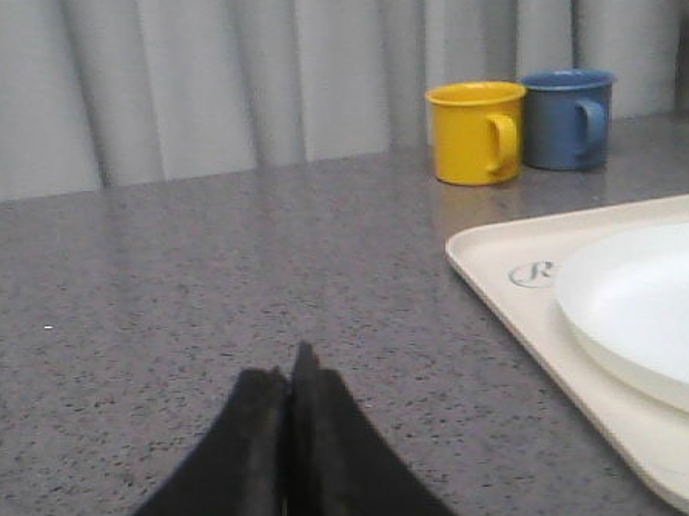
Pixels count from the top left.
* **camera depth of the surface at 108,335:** 16.4 in
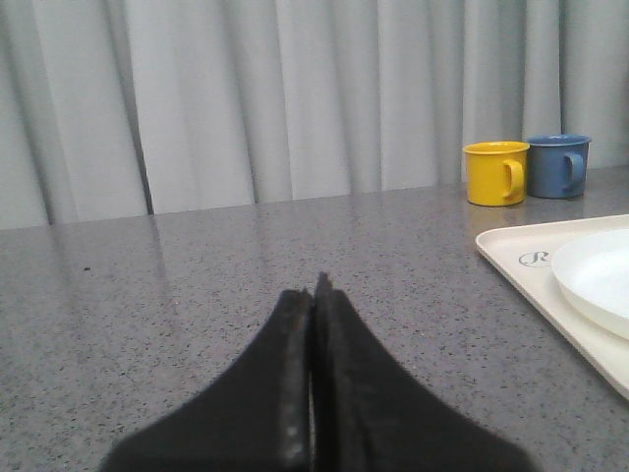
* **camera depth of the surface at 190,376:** 12.1 in
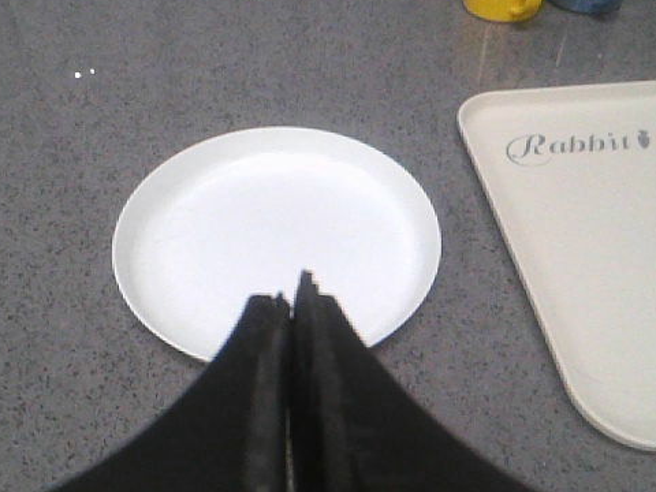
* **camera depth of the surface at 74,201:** 16.8 in
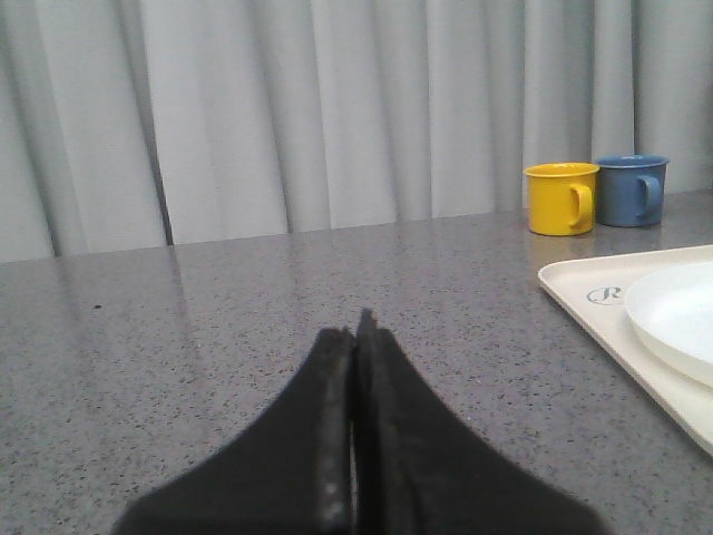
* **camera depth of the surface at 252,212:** 28.0 in
